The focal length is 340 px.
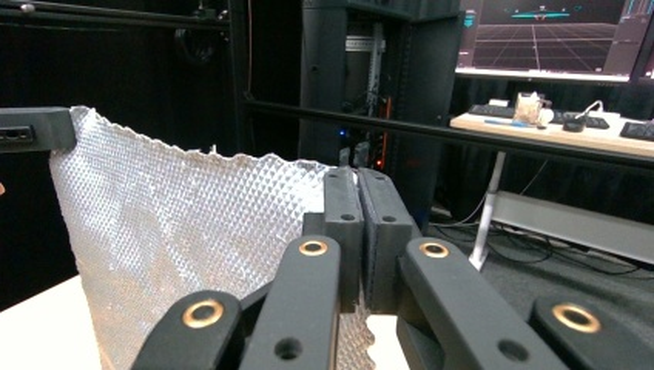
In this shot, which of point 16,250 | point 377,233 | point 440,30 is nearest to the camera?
point 377,233

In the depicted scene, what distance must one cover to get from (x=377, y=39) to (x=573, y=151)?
130.6 cm

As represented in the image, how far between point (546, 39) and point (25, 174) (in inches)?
71.01

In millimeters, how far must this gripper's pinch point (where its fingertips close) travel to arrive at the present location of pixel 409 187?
1740

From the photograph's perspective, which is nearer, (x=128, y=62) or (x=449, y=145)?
(x=128, y=62)

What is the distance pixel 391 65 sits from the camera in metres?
1.878

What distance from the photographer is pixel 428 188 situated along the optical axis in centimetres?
154.7

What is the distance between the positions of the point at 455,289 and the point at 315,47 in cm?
151.8

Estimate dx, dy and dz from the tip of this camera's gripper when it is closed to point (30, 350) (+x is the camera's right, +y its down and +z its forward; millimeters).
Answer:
(-365, 193, 289)

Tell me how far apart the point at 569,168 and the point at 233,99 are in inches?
62.96

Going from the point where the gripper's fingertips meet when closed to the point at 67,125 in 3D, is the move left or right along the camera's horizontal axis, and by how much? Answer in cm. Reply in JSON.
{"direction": "left", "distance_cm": 17.0}

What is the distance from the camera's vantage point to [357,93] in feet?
6.545

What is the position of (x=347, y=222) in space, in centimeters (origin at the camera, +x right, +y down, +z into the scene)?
(0.5, 0.9, 8.0)

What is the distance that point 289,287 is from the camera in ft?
0.197

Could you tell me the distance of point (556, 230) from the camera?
4.559 feet

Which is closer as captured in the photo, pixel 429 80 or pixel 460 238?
pixel 429 80

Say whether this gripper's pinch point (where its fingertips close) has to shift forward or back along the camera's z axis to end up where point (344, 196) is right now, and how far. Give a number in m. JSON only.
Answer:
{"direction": "back", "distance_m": 0.021}

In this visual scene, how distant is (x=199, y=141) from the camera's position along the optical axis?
145.7 cm

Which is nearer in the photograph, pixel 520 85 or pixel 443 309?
pixel 443 309

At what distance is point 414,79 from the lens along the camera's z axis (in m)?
1.740

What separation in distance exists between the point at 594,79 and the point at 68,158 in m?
1.532

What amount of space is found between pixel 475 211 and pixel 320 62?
1182 millimetres

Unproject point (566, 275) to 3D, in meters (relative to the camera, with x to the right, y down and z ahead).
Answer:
(1.115, 0.420, 1.542)

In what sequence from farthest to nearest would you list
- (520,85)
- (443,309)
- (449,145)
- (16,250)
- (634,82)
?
1. (449,145)
2. (520,85)
3. (634,82)
4. (16,250)
5. (443,309)

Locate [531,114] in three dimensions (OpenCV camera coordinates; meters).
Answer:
(0.652, -0.222, 1.059)

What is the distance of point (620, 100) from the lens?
1.353 m

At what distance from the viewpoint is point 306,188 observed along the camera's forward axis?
0.124 m
